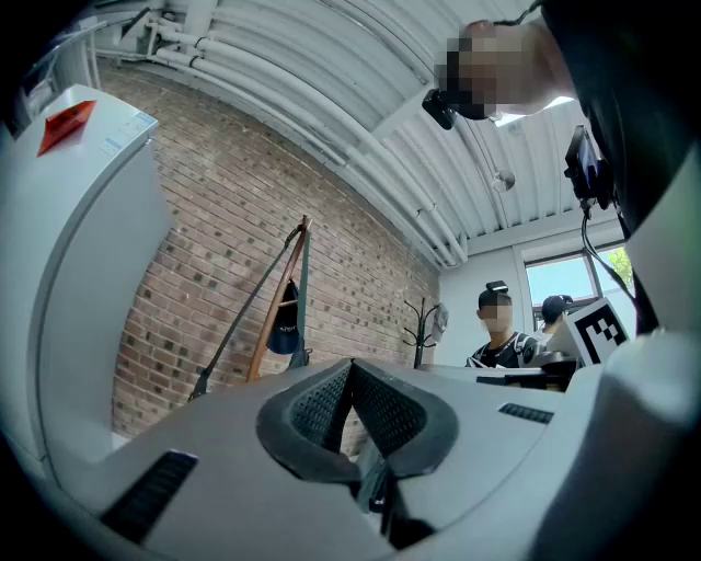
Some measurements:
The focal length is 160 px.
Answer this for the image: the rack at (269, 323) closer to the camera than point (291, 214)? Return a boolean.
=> true
